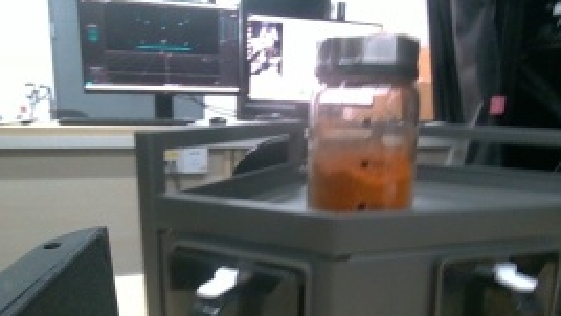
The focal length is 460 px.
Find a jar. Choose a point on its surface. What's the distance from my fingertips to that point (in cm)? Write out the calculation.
Where the fingertips would meet: pixel (330, 238), depth ≈ 11.2 cm
Jar: pixel (363, 126), depth ≈ 23.1 cm
Forward = object depth − fingertip depth = 23.1 − 11.2 = 11.9 cm
Right of the fingertips ≈ 2.8 cm
Down from the fingertips ≈ -5.0 cm
Distance = √(forward² + right² + down²) = √(11.9² + 2.8² + (-5.0)²) = 13.2 cm
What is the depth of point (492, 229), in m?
0.24
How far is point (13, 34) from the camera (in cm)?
332.5
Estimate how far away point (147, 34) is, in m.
1.75
